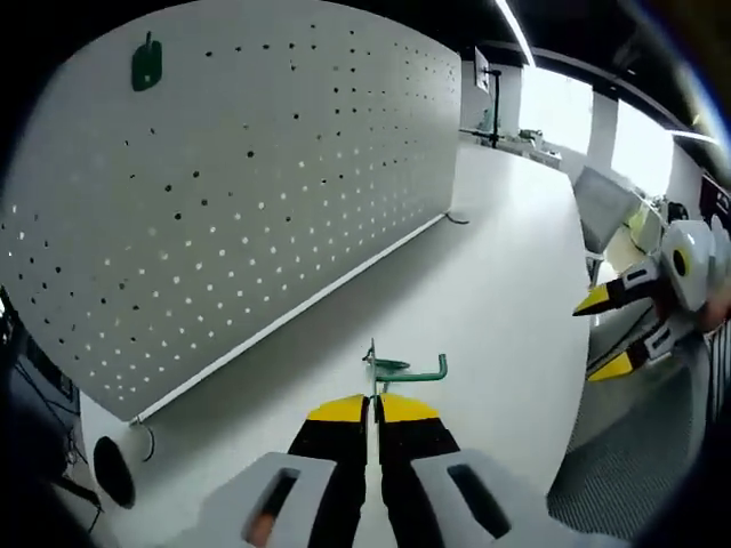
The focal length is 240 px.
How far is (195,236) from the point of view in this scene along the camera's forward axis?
168mm

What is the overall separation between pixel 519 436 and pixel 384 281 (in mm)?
273

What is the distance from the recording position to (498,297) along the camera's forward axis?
31.9 cm

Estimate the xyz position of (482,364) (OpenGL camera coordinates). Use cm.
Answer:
(13.0, -9.4, -24.1)

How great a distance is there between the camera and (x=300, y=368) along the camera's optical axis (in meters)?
0.247

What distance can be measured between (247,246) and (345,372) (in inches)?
6.46

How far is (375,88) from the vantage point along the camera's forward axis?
0.732 feet

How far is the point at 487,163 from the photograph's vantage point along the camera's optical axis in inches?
39.39

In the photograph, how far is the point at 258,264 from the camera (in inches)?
9.17

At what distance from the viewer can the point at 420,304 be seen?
0.316m

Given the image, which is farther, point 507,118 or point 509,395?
point 507,118

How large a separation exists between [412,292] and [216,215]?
0.260 m

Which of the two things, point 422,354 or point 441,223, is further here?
point 441,223

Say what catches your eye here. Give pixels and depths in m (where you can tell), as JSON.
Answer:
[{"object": "thin green wire hook", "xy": [402, 368]}, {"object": "large white perforated pegboard", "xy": [251, 183], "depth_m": 0.187}, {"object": "green mounting plate", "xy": [146, 63]}, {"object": "smooth white worktop", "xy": [503, 297], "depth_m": 0.319}]

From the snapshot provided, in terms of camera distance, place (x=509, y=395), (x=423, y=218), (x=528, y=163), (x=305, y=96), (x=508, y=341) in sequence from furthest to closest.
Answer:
(x=528, y=163)
(x=423, y=218)
(x=508, y=341)
(x=509, y=395)
(x=305, y=96)

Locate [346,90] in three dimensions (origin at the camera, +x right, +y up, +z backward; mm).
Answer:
(-23, 206, -201)

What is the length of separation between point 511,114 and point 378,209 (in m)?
5.439

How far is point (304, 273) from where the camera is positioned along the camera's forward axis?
11.34 inches
